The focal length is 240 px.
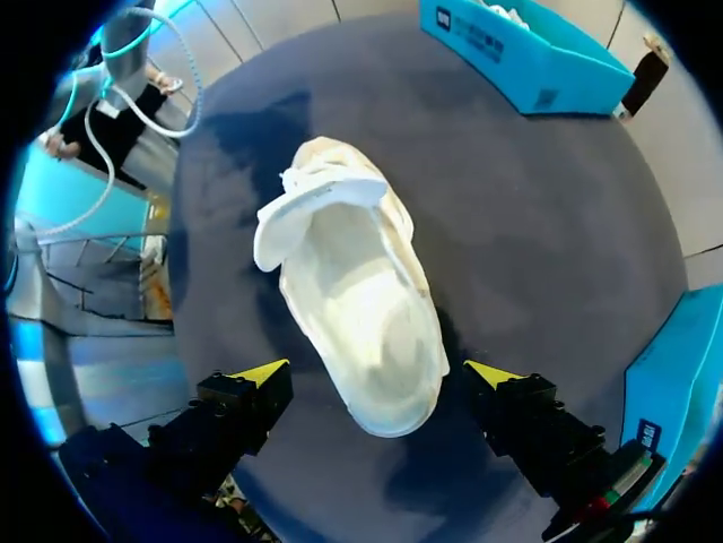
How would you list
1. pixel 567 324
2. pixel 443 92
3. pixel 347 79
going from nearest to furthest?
pixel 567 324, pixel 443 92, pixel 347 79

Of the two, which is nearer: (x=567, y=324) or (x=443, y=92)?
(x=567, y=324)

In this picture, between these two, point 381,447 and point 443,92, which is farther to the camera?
point 443,92

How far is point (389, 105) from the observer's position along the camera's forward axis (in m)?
0.280

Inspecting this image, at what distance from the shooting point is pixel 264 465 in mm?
237

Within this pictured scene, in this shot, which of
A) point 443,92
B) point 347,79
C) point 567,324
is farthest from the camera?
point 347,79

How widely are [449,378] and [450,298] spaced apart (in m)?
0.084

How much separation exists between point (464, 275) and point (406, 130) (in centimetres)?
20.1

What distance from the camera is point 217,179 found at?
1.022ft

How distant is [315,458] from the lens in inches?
9.03

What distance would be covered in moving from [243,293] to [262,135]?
0.856ft

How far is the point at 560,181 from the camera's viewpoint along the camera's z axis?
22.7 centimetres

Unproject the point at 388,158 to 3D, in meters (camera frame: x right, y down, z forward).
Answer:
(0.013, -0.146, 0.266)

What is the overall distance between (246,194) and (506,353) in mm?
390

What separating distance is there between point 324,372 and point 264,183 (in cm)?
26.1

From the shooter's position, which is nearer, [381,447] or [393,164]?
[381,447]

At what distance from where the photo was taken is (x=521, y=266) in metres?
0.224

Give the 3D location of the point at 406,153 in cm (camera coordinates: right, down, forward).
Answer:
(3.5, -15.4, 26.3)

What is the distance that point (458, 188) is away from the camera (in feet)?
0.810

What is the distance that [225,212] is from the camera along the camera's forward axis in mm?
296

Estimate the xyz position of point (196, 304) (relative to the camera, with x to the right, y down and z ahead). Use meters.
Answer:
(-0.275, 0.040, 0.283)

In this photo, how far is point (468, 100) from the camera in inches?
10.38

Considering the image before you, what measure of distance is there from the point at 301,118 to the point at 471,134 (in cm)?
25.8
